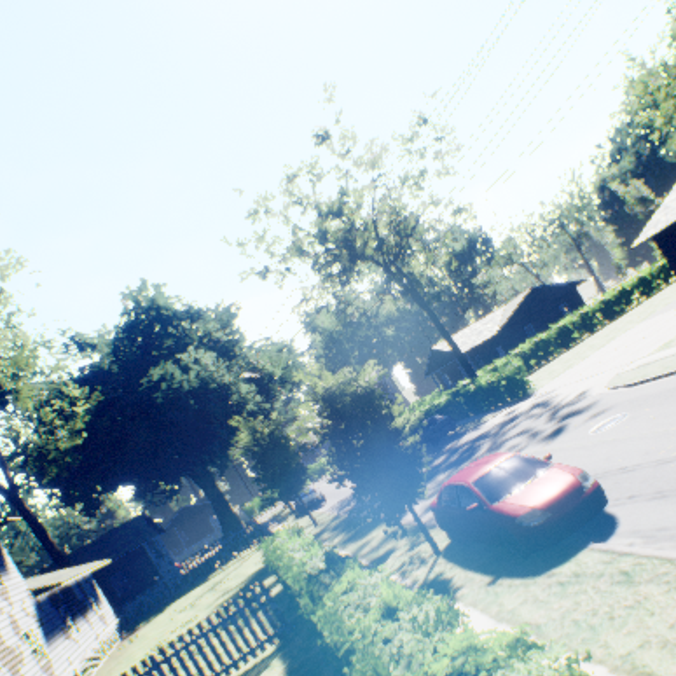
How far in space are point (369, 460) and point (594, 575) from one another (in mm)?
6284

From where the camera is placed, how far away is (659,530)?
25.8 ft

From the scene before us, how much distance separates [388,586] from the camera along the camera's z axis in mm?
6473

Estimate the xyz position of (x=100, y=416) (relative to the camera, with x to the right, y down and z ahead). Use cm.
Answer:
(-1931, 680, 4762)

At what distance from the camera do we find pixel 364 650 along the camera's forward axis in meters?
5.63

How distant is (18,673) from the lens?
19934mm

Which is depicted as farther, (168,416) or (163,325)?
(163,325)

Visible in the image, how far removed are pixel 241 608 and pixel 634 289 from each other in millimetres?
49481

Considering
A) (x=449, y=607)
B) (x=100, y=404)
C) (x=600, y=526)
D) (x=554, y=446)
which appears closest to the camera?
(x=449, y=607)

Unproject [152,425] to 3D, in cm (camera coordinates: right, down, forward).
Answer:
(-1619, 807, 5076)

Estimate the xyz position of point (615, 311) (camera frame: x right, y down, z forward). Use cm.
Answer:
(2536, -223, 4927)

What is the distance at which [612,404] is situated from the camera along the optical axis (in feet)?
58.0

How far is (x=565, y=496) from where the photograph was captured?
30.3 feet

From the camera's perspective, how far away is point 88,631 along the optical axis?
28.4 metres

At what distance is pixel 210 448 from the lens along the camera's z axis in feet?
174

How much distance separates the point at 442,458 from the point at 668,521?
66.3ft

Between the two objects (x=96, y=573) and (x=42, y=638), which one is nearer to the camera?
(x=42, y=638)

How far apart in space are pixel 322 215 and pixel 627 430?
29250 mm

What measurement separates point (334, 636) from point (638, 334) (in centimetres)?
2946

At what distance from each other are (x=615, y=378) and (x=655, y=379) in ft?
12.1

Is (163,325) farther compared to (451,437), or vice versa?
(163,325)

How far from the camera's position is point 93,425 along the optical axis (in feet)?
157

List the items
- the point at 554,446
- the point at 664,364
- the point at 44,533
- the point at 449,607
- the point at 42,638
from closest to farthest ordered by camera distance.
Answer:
the point at 449,607 < the point at 554,446 < the point at 664,364 < the point at 42,638 < the point at 44,533
